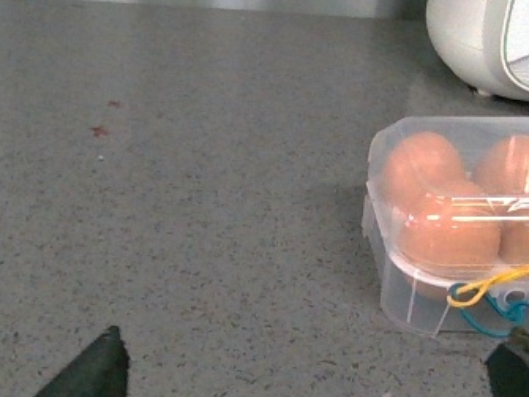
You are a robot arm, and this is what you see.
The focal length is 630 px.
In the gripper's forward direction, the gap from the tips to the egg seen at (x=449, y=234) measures 14.2 cm.
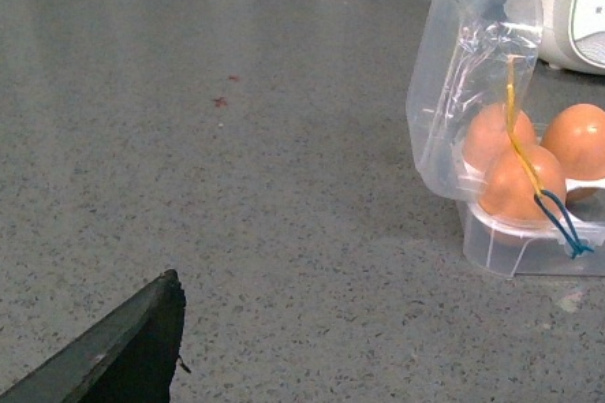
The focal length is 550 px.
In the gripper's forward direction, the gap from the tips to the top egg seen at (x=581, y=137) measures 18.9 cm.
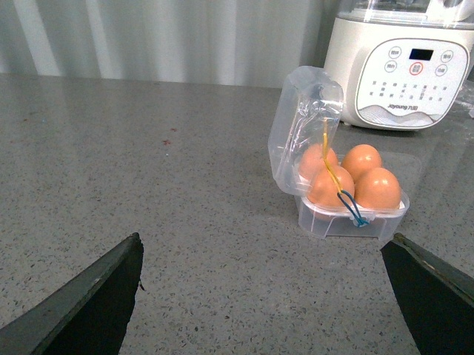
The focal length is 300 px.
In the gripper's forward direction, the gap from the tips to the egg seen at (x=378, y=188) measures 14.5 cm.
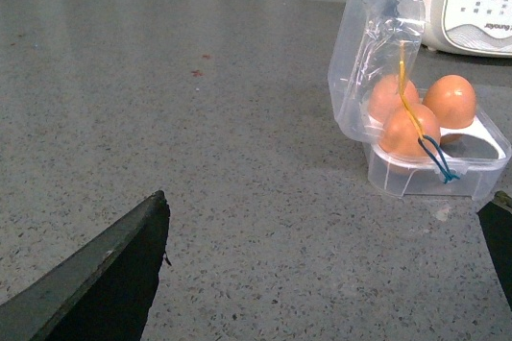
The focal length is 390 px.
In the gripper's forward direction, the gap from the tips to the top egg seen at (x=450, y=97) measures 18.9 cm.
